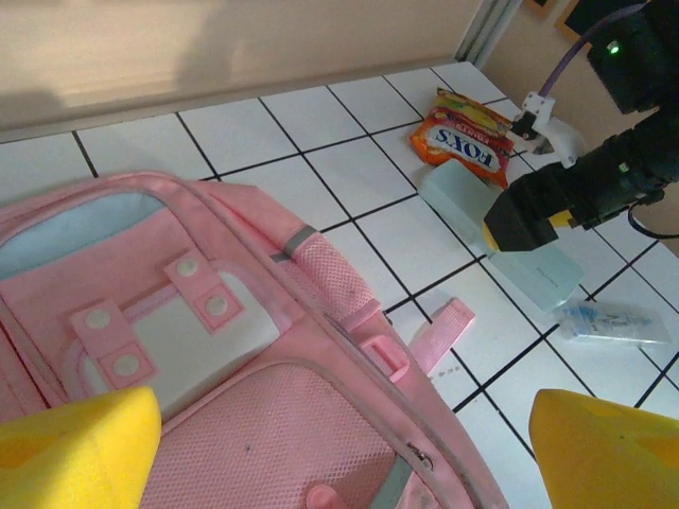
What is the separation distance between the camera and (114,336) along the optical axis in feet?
0.817

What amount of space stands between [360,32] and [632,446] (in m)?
0.595

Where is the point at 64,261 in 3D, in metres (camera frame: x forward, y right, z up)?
(0.264, -0.174, -0.003)

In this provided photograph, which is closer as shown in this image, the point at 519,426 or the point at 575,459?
the point at 575,459

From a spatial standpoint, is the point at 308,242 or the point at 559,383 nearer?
the point at 308,242

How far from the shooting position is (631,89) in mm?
314

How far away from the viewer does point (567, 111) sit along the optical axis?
2.131 ft

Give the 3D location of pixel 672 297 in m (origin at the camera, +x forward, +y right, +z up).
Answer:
(0.504, 0.406, -0.049)

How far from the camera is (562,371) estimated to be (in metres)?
0.398

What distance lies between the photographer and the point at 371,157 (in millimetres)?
493

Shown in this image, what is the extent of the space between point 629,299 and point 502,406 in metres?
0.243

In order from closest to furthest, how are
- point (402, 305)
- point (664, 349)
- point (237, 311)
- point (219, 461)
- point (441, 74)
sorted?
point (219, 461)
point (237, 311)
point (402, 305)
point (664, 349)
point (441, 74)

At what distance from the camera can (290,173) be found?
443mm

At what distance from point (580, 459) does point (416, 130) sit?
1.583 ft

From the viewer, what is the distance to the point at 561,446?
8.2cm

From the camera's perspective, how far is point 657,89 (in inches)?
11.90

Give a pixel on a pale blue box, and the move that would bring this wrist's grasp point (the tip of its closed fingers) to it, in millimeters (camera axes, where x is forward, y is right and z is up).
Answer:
(456,203), offset (363, 128, 93)

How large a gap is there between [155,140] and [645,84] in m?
0.424
